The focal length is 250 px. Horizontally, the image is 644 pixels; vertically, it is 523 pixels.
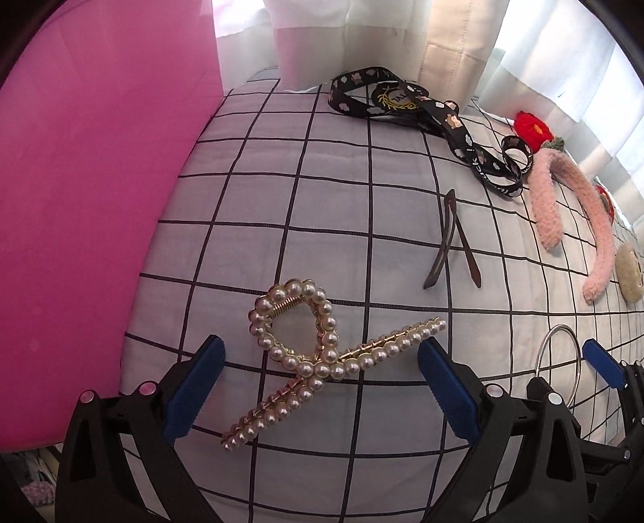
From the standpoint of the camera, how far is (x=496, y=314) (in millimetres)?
120

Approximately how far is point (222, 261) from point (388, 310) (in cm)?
9.3

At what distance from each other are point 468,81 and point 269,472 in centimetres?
33.4

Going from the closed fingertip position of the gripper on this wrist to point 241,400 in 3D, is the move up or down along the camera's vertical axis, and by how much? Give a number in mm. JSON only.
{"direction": "down", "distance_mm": 29}

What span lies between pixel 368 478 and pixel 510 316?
0.124 metres

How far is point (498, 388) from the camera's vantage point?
6.2 cm

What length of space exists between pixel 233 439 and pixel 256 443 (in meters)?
0.015

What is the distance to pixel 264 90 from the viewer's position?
19.9 cm

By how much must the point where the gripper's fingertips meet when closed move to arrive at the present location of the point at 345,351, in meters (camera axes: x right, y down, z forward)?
(0.012, 0.005, -0.017)

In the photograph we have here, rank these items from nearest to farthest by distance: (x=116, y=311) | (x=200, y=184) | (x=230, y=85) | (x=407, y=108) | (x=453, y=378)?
(x=453, y=378) < (x=116, y=311) < (x=200, y=184) < (x=407, y=108) < (x=230, y=85)

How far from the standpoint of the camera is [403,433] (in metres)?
0.098

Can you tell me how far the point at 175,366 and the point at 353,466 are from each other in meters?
0.094

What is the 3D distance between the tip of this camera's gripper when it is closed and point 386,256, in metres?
0.055

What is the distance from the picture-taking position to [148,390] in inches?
2.40

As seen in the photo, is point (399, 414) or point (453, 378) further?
point (399, 414)

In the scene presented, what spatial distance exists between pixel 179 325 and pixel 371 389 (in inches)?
4.15

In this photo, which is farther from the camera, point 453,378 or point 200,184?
point 200,184

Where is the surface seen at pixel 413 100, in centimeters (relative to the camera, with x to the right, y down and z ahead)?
(8.0, -14.5, 16.7)

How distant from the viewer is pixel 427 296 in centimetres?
12.4

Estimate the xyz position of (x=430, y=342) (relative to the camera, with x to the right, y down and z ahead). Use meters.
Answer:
(0.050, 0.034, 0.102)

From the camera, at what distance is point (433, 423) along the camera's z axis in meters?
0.099

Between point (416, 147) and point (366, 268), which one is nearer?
point (366, 268)

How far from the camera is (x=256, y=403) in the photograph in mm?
103

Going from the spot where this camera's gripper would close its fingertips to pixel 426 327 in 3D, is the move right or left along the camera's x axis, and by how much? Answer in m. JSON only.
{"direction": "right", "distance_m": 0.050}

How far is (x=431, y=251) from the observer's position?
0.134 metres

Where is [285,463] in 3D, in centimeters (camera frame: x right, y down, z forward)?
(-1.7, 9.5, 9.2)

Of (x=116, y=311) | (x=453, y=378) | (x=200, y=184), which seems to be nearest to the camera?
(x=453, y=378)
